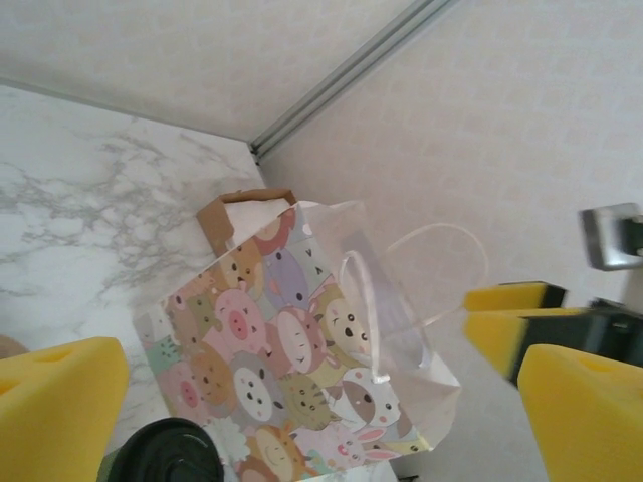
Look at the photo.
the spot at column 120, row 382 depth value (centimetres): 9.3
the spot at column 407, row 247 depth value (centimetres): 71.7
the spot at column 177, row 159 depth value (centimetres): 62.3
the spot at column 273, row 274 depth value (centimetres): 32.0
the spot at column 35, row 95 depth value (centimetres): 47.9
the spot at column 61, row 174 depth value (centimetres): 45.6
